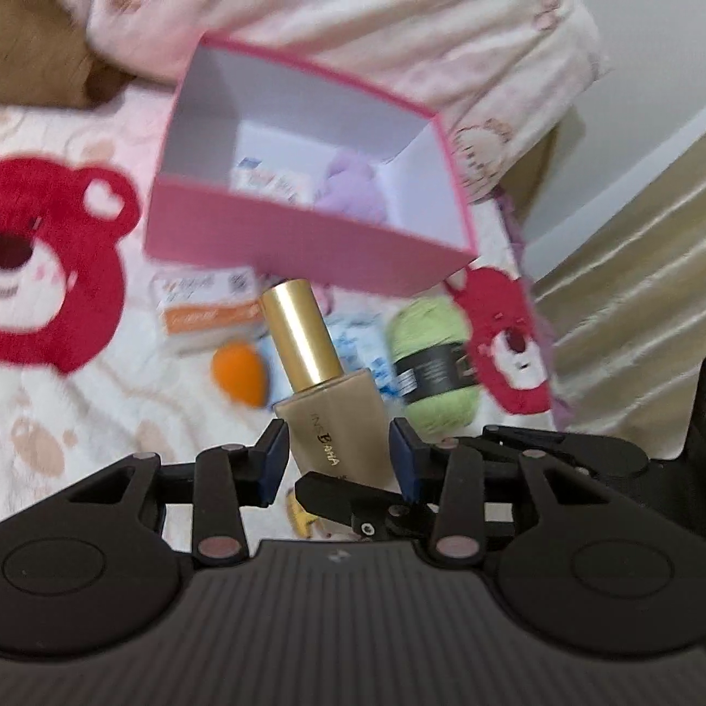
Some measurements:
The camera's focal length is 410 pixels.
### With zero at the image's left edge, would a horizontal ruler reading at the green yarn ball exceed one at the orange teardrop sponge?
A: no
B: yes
B

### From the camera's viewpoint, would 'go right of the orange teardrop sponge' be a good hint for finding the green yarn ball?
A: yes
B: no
A

